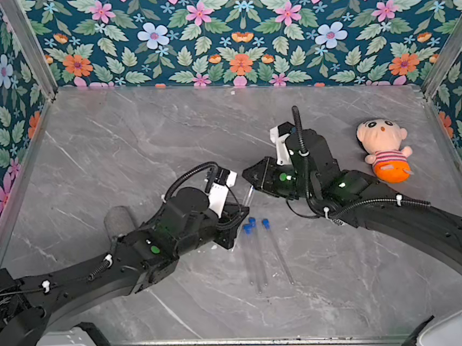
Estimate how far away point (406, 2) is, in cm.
104.0
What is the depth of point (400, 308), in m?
0.830
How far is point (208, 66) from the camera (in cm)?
120.1
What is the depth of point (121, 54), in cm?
117.3
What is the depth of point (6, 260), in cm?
90.2
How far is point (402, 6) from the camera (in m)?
1.054
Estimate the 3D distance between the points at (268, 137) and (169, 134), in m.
0.280
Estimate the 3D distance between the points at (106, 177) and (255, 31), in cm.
56.8
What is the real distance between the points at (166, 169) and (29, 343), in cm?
64.0
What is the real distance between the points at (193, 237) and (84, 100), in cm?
68.9
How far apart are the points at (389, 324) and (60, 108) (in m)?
1.012
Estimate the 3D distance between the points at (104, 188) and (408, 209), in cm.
72.7
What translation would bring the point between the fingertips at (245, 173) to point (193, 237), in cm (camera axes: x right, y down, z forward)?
-10.0, 9.1, -16.0
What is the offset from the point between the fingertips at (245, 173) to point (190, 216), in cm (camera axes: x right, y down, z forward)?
-10.1, 4.2, -21.6
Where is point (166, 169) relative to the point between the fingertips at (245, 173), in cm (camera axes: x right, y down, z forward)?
-19.8, 1.3, 20.4
